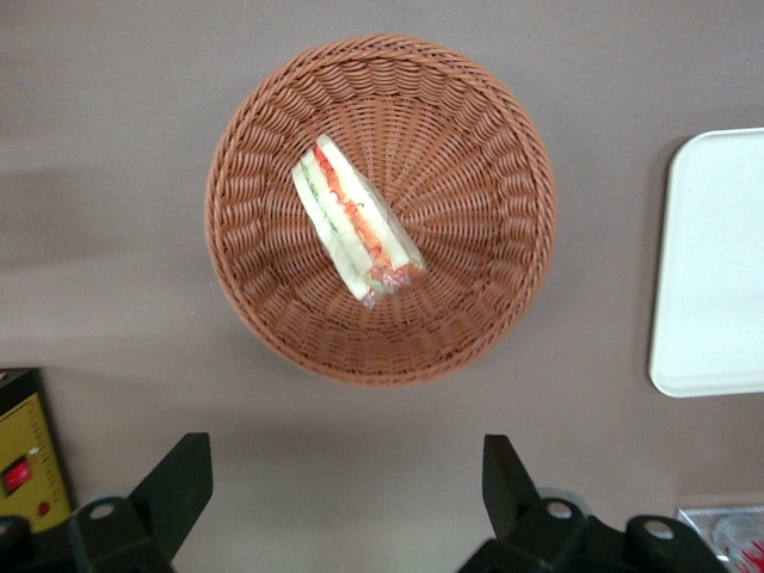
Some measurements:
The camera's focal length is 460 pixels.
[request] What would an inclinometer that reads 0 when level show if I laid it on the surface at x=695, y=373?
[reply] 1 deg
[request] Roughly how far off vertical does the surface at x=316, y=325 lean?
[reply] 33 deg
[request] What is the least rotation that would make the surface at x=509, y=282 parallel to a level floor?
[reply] 62 deg
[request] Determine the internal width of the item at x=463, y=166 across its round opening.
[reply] 10.7 inches
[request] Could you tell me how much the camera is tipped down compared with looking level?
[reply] 74 deg
